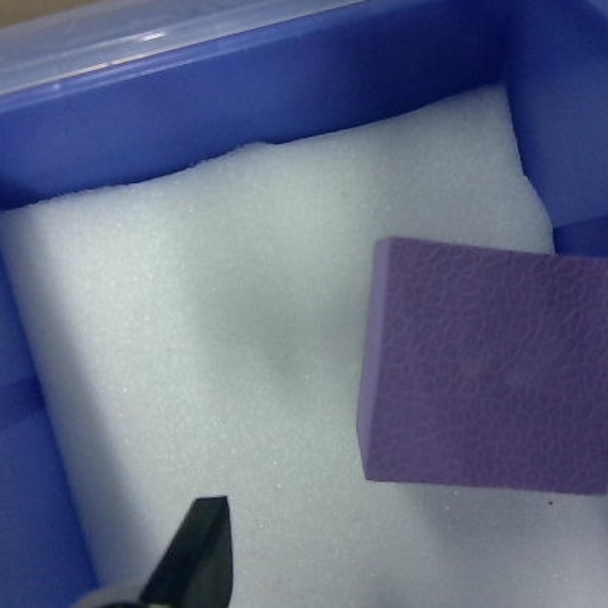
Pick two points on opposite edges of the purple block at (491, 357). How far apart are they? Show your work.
Physical size ≈ 5.8 cm
Edges: (478, 487), (502, 251)
Size in the image = √((502 − 478)² + (487 − 251)²) = 237 px
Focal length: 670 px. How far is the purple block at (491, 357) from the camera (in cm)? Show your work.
Depth = focal length × physical size / size in the image = 670 × 5.8 / 237 = 16.4 cm
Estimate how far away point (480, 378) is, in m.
0.164
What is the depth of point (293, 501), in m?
0.222
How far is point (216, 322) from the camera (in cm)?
22.0
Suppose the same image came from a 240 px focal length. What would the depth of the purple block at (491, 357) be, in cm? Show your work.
Depth = focal length × physical size / size in the image = 240 × 5.8 / 237 = 5.9 cm
